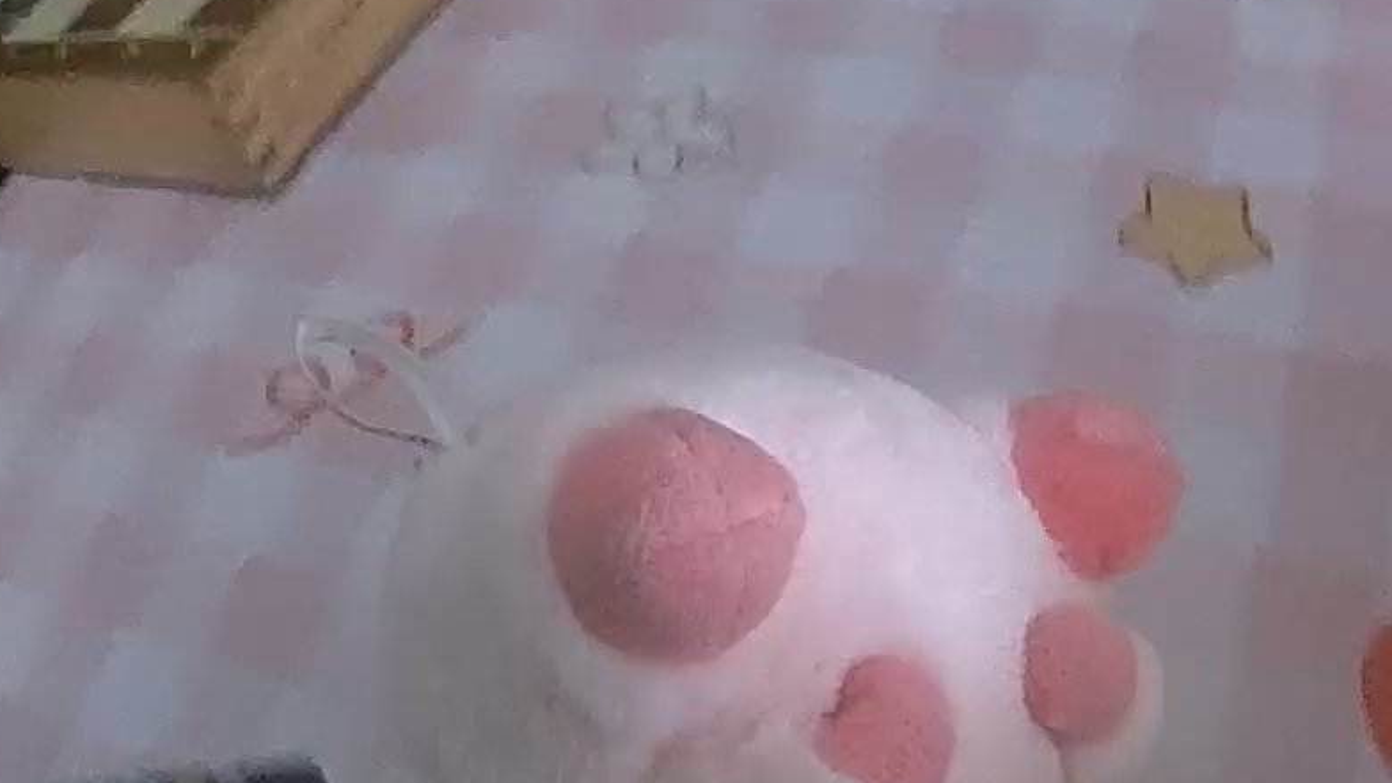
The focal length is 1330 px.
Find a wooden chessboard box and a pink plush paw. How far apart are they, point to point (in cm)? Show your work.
Wooden chessboard box: at (196, 50), depth: about 31.2 cm
Pink plush paw: at (670, 522), depth: about 8.9 cm
Gap in the image plane: about 21.8 cm
Depth gap = 31.2 - 8.9 = 22.3 cm
Straight-line distance = sqrt(gap in the image plane^2 + depth gap^2) = sqrt(21.8^2 + 22.3^2) = 31.2 cm
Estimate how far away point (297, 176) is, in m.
0.349
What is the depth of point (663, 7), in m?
0.365
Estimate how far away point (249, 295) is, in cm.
32.6
